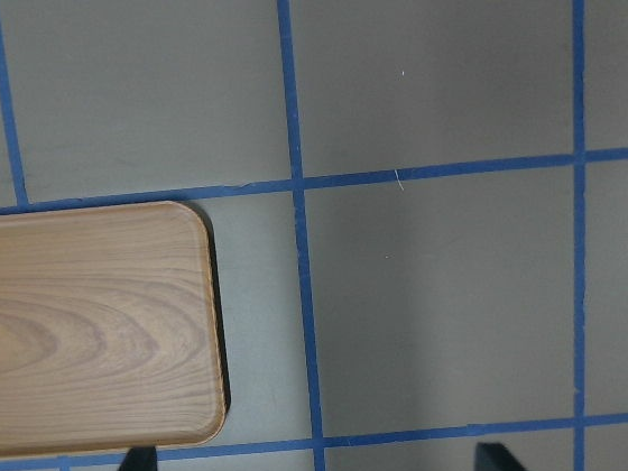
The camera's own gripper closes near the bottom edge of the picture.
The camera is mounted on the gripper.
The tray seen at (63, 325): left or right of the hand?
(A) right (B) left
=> B
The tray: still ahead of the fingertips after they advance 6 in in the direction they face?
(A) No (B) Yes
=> B
